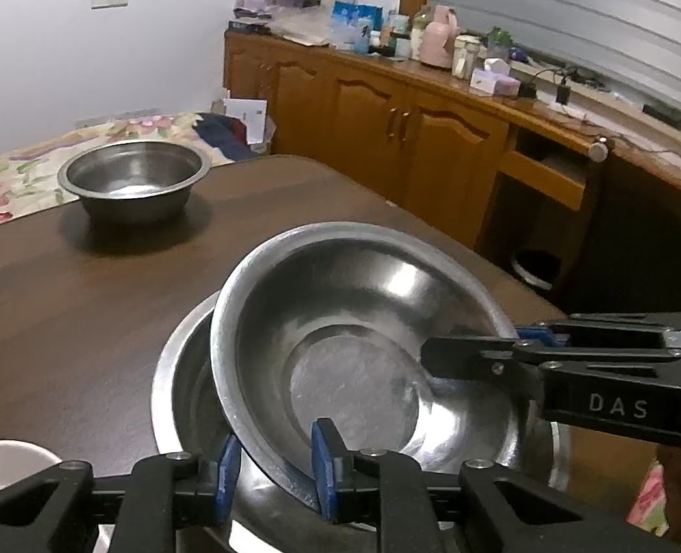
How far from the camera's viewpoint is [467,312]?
8.59 inches

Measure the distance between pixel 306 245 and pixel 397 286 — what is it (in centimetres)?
5.1

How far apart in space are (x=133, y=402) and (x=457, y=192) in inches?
53.70

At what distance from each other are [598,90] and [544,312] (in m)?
1.42

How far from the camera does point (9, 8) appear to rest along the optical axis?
1.41m

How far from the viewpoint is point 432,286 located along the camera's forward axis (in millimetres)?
222

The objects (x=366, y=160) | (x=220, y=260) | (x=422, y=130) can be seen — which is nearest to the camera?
(x=220, y=260)

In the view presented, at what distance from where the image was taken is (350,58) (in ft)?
5.34

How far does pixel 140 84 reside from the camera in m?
2.02

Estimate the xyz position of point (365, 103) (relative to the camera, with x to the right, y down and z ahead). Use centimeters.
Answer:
(9.8, -61.4, 164.1)

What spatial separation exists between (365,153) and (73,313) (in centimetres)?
153.7

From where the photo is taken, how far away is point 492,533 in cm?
6.8

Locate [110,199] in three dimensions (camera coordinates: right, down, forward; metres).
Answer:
(-0.168, -0.060, 0.325)

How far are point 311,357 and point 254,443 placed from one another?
0.07 m

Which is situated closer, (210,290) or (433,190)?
(210,290)

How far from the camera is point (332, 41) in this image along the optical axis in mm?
1797

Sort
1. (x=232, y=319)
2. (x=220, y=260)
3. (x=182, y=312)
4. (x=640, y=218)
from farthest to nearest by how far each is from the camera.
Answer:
(x=640, y=218), (x=220, y=260), (x=182, y=312), (x=232, y=319)

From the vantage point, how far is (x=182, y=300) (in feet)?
1.00

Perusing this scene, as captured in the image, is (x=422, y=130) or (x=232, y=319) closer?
(x=232, y=319)

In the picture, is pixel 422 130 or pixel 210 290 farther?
pixel 422 130

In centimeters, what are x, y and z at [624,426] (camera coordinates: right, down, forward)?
(9.0, 4.4, 12.7)

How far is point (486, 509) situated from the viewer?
7.4cm

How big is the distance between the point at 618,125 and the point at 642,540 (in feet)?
5.45
